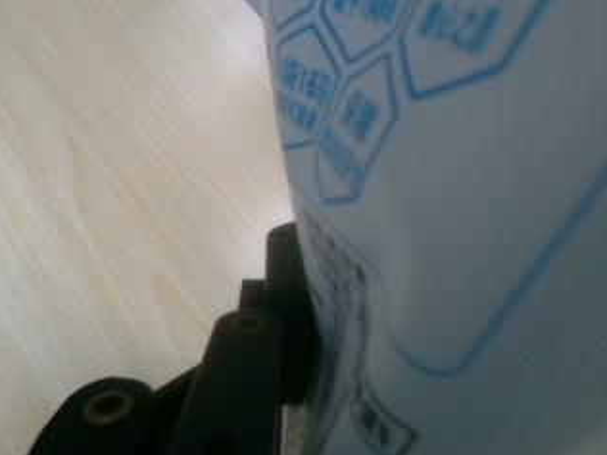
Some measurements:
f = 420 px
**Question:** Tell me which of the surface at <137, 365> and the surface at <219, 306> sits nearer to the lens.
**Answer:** The surface at <137, 365>.

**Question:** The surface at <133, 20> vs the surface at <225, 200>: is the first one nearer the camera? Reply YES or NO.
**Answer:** NO.

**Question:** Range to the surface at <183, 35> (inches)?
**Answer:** About 13.8 inches.

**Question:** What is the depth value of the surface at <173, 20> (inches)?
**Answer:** About 14.1 inches.

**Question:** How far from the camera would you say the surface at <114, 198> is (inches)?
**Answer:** About 8.0 inches.

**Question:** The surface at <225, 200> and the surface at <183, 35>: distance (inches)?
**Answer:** About 7.2 inches.

